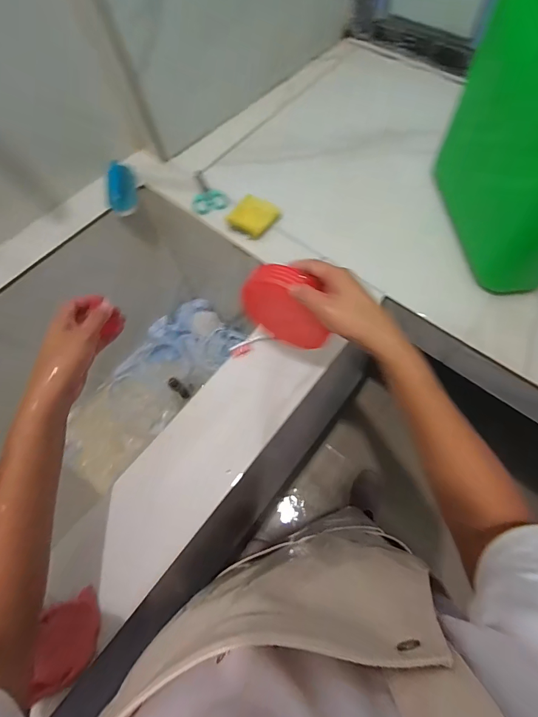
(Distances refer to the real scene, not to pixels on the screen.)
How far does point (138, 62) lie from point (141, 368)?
67.3cm

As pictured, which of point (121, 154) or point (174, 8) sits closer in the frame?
point (174, 8)

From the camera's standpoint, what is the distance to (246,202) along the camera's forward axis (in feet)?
2.076

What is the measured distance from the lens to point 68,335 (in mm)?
395

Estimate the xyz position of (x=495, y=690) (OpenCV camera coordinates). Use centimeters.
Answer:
(10.4, 15.0, 17.4)

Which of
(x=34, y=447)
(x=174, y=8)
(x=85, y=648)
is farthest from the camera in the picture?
(x=174, y=8)

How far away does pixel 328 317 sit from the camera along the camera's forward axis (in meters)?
0.345

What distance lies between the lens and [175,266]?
2.907ft

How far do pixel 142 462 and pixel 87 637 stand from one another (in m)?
0.187

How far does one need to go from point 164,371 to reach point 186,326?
0.449 feet

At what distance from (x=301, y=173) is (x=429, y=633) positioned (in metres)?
0.750

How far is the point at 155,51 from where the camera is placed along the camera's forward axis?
58.3 cm

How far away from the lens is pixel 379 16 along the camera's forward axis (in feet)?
2.521

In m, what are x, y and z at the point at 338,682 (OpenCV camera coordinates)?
(0.038, 0.171, 0.209)

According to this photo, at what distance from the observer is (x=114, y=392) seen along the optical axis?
3.201 ft

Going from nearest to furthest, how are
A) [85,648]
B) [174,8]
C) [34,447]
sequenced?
1. [34,447]
2. [85,648]
3. [174,8]

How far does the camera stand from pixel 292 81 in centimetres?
80.6

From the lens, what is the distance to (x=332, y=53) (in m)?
0.809

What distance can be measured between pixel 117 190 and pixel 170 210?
4.62 inches

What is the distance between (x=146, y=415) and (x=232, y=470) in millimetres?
521

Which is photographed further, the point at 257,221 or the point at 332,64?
the point at 332,64

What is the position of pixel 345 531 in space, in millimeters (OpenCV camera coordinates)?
(116, 253, 559)

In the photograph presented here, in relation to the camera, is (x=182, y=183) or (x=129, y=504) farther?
(x=182, y=183)
